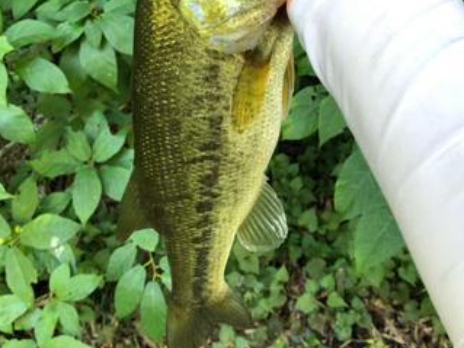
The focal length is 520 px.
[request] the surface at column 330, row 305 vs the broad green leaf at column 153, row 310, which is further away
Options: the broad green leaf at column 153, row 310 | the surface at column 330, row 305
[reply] the surface at column 330, row 305
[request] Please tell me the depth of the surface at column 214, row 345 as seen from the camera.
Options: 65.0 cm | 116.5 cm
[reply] 65.0 cm
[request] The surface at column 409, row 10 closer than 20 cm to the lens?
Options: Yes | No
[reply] No
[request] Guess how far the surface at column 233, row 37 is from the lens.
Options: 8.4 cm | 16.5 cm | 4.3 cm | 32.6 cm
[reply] 32.6 cm
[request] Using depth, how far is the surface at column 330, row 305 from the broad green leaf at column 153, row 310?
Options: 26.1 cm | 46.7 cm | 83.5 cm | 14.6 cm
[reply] 26.1 cm
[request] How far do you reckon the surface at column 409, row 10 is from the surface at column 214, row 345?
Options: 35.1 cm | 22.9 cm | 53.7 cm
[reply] 53.7 cm
